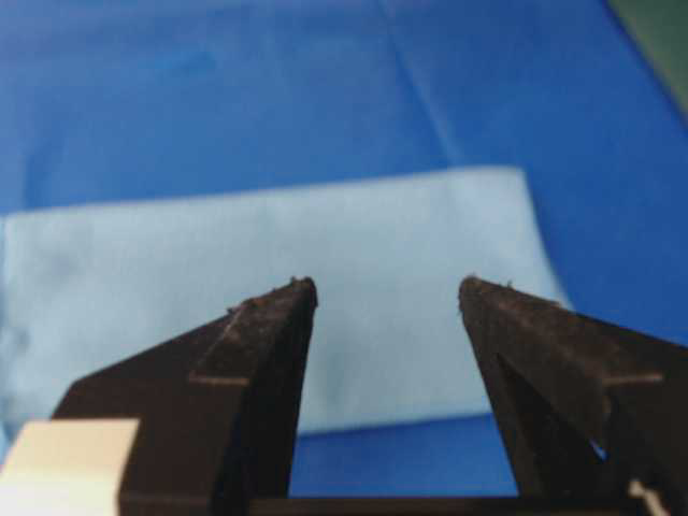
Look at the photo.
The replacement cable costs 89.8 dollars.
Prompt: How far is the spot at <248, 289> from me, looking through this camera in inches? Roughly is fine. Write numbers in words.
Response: fourteen inches

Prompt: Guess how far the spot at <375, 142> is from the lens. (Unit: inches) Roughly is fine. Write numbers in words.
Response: eighteen inches

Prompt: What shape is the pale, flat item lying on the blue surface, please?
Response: Roughly rectangular

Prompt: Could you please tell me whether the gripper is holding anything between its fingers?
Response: No, there is nothing held between the gripper's fingers.

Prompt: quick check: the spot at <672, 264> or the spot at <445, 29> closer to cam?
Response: the spot at <672, 264>

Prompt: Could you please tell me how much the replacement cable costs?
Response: The replacement cable costs 89.8 dollars.

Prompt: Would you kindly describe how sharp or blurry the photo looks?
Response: The photo looks soft and somewhat blurry overall.

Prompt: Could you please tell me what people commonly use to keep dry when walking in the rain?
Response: An umbrella or a raincoat

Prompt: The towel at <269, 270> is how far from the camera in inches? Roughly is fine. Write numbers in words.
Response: fifteen inches

